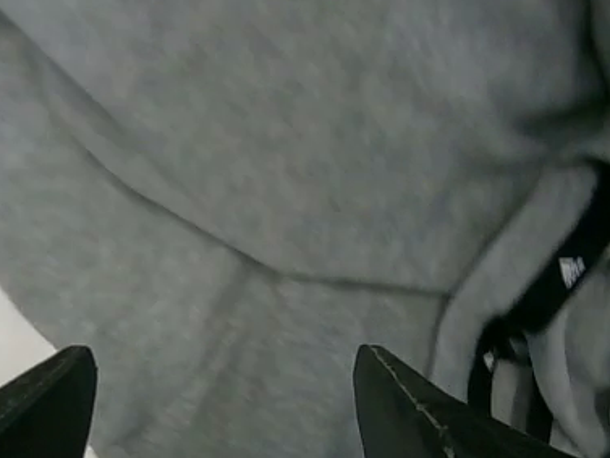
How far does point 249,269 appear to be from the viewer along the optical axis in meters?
0.22

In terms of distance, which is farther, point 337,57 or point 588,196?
point 337,57

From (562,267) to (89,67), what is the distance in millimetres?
168

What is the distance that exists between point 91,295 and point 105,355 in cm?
2.2

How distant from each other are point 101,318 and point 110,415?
1.44 inches

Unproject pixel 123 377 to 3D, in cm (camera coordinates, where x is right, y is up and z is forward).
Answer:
(-6.6, -5.4, 22.1)

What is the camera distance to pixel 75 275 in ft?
0.71

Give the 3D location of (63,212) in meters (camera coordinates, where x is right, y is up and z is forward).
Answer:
(-0.084, 0.006, 0.215)

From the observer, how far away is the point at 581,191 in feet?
0.66

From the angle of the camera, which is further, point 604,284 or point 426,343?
point 426,343

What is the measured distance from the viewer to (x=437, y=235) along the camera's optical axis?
0.23 m

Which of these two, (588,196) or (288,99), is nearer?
(588,196)

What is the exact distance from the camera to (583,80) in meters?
0.22

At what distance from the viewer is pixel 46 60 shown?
211 mm

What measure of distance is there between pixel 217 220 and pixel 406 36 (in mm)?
87

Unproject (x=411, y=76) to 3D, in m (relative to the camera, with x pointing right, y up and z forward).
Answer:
(0.035, 0.050, 0.220)

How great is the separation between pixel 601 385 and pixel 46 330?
0.619ft

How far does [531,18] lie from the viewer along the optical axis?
22.1cm

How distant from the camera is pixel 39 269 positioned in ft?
0.71

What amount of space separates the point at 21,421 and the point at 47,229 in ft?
0.43

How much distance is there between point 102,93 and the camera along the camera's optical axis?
0.21 metres
